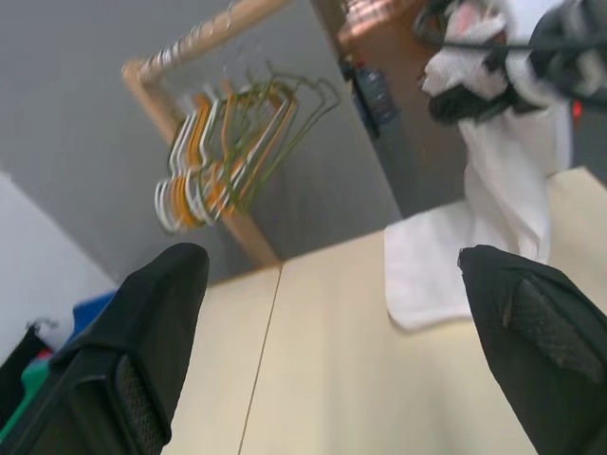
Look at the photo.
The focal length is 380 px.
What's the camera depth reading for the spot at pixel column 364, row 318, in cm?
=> Around 37.3 centimeters
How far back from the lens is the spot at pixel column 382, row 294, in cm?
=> Around 38.6 centimeters
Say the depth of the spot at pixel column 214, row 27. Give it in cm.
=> Around 39.5 centimeters
